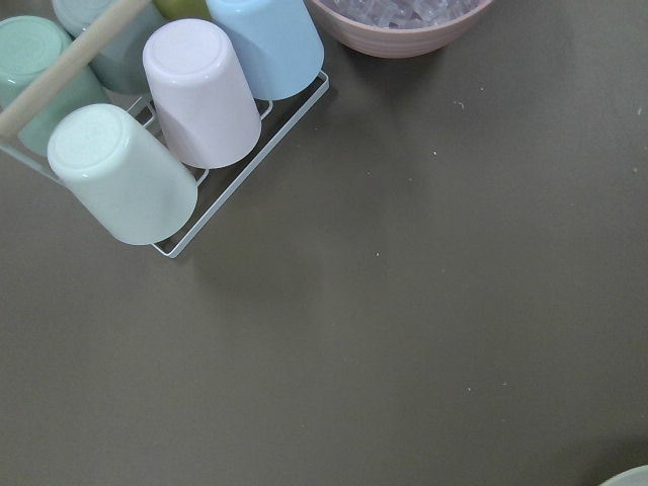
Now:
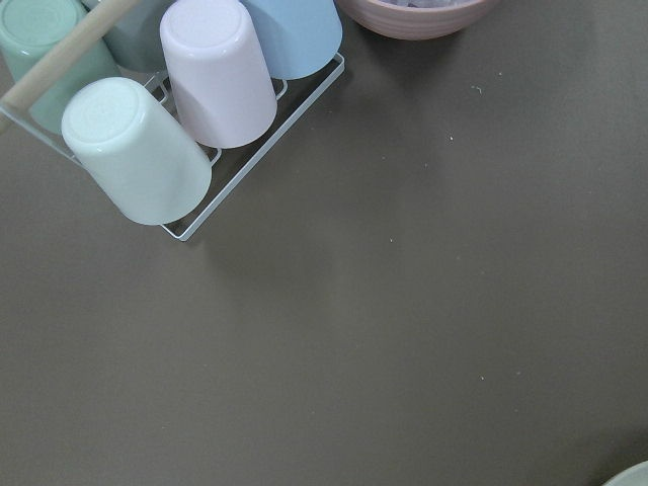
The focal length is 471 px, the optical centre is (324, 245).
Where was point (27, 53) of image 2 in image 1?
[13, 81]
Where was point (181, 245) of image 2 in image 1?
[171, 262]
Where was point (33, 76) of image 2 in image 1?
[19, 105]
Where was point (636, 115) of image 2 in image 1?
[615, 128]
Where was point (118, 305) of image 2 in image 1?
[109, 323]
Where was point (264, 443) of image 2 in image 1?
[255, 459]
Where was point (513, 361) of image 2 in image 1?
[499, 373]
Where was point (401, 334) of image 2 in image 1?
[388, 348]
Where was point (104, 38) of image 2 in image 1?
[90, 65]
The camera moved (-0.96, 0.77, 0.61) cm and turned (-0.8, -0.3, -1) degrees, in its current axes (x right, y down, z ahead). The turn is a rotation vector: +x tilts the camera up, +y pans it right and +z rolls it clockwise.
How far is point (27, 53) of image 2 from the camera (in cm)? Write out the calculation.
In image 1: (13, 81)
Lens distortion: small
With the camera's turn undone = (13, 81) rotated by (0.8, 0.3, 1) degrees = (18, 69)
Shift in y = 69 - 53 = 16 px
Pixels from centre = 69 - 245 = -176 px
Depth = (focal length · move down - pixels from centre · move ahead) / shift = (471 · 0.77 - (-176) · 0.61) / 16 = (362.67 - (-107.36)) / 16 = 470.03 / 16 = 29.4 cm
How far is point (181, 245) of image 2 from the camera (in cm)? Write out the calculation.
In image 1: (171, 262)
Lens distortion: small
With the camera's turn undone = (171, 262) rotated by (0.8, 0.3, 1) degrees = (174, 253)
Shift in y = 253 - 245 = 8 px, too small to triangulate
Depth ≈ 43.2 cm
